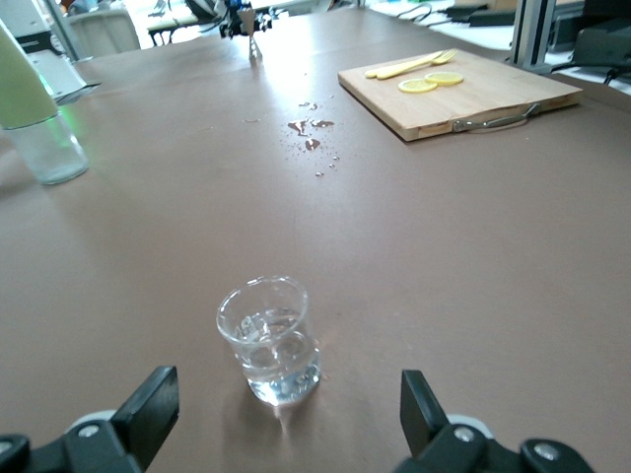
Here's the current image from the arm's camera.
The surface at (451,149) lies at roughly 440 mm from the camera.
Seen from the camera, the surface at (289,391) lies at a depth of 212 mm.
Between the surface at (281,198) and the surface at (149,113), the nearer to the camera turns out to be the surface at (281,198).
